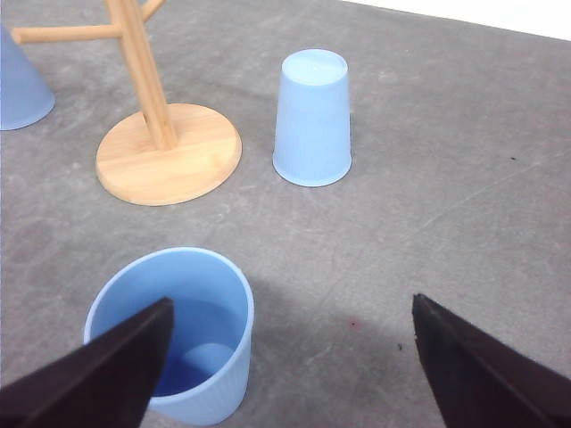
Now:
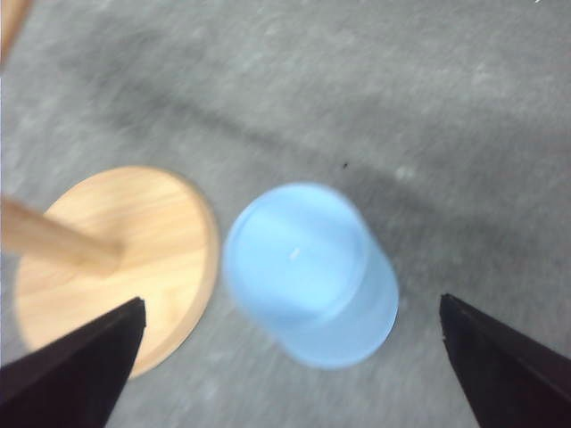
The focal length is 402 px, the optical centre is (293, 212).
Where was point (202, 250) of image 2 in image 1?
[232, 137]
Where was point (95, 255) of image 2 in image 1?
[170, 125]
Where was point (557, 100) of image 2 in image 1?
[420, 85]
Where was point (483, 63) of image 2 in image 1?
[382, 71]
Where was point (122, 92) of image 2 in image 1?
[166, 76]
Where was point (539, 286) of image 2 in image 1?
[421, 150]
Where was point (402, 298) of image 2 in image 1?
[353, 158]
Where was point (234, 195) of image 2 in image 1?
[248, 120]
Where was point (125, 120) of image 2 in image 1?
[170, 88]
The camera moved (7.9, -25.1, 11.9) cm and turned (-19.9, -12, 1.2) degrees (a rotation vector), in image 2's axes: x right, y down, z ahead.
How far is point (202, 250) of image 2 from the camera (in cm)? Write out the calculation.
Same point in image 1: (232, 137)
Lens distortion: small
With the camera's turn undone = (232, 137) rotated by (19.9, 12, -1.2) degrees = (312, -22)
Disparity in y = -22 - 250 = -272 px
Pixels from centre = -22 - 212 = -234 px
Depth = (focal length * move down - pixels from centre * move ahead) / disparity = (402 * (-25.1) - (-234) * 11.9) / (-272) = (-10090.2 - (-2784.6)) / (-272) = -7305.6 / (-272) = 26.9 cm
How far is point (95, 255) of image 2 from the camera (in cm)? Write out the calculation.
Same point in image 1: (170, 125)
Lens distortion: small
With the camera's turn undone = (170, 125) rotated by (19.9, 12, -1.2) degrees = (244, -30)
Disparity in y = -30 - 255 = -285 px
Pixels from centre = -30 - 212 = -242 px
Depth = (focal length * move down - pixels from centre * move ahead) / disparity = (402 * (-25.1) - (-242) * 11.9) / (-285) = (-10090.2 - (-2879.8)) / (-285) = -7210.4 / (-285) = 25.3 cm
